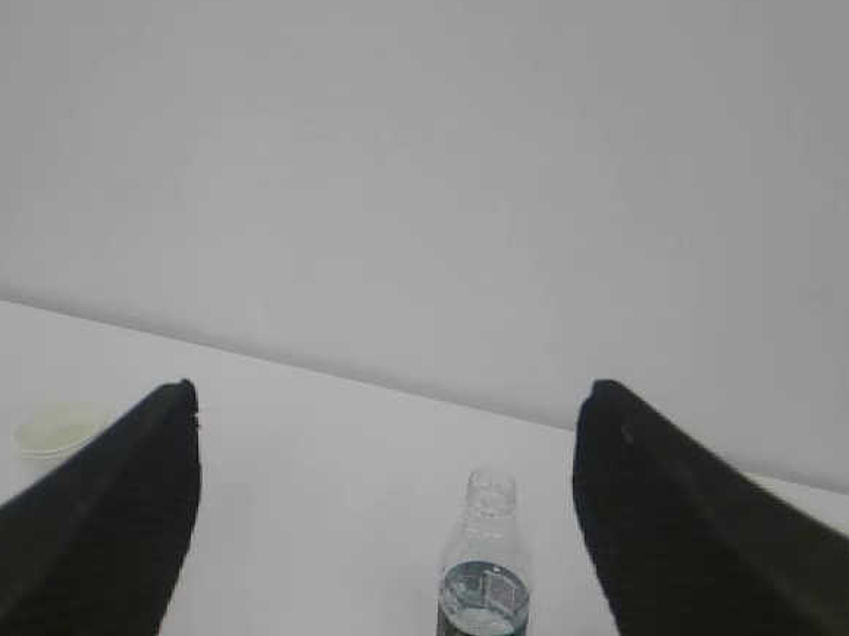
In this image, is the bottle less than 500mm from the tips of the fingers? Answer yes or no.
yes
